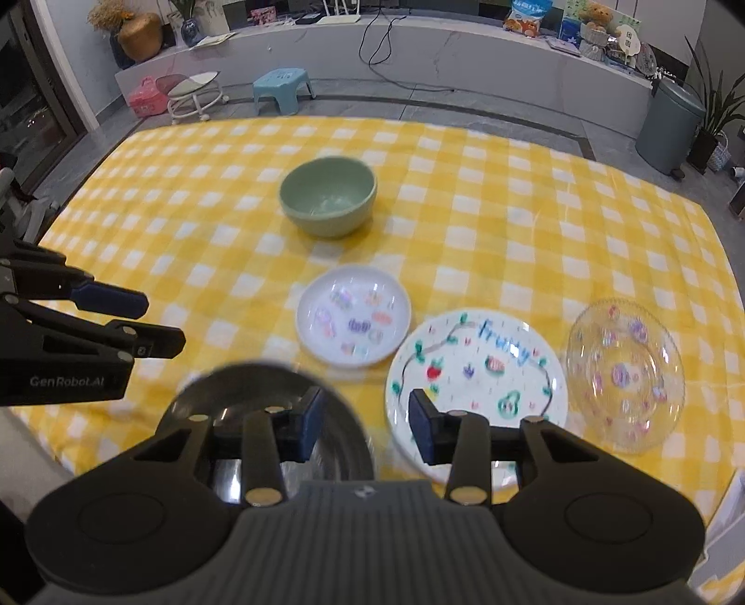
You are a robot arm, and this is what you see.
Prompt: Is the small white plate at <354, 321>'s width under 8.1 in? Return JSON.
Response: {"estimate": true}

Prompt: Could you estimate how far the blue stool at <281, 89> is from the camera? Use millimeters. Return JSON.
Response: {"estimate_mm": 1186}

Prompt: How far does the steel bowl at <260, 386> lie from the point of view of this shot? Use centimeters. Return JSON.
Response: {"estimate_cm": 18.7}

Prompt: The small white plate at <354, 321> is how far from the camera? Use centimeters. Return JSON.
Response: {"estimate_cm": 31.0}

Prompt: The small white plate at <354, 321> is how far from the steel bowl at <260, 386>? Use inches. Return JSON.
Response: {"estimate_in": 5.4}

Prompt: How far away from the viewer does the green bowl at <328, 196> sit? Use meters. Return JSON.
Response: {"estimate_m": 0.371}

